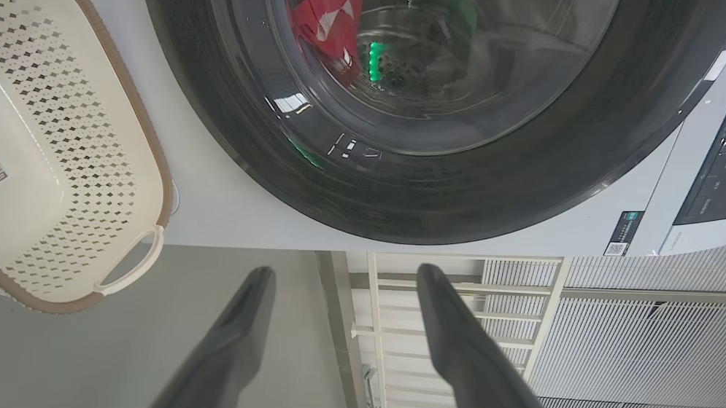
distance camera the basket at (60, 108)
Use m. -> 0.371 m
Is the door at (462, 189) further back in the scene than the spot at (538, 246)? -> No
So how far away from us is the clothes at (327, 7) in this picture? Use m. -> 0.372 m
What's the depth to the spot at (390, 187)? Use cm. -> 34.9 cm
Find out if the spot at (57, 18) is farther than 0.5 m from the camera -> No
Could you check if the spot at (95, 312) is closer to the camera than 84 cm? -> Yes
